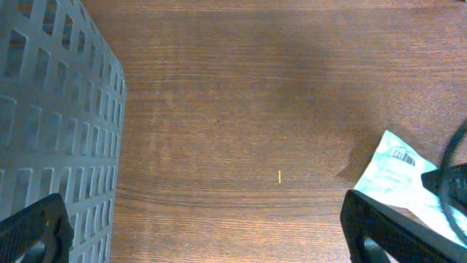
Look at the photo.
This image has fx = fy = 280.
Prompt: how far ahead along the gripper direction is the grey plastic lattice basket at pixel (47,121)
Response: Around 3.4 inches forward.

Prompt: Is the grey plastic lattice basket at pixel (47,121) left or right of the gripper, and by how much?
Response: 4.0 inches to the left, more or less.

